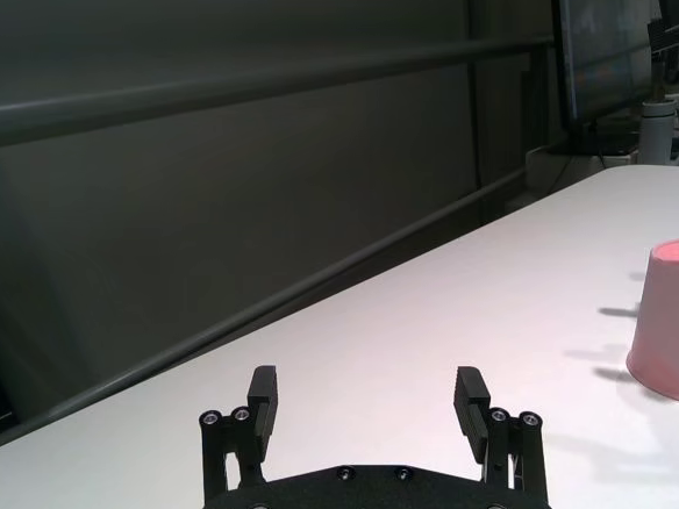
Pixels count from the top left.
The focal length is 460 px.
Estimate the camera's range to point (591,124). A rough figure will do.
About 50 in.
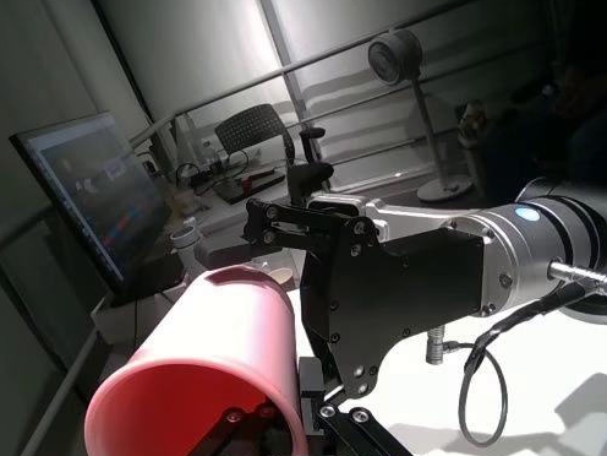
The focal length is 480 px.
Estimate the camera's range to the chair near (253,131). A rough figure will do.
About 111 in.
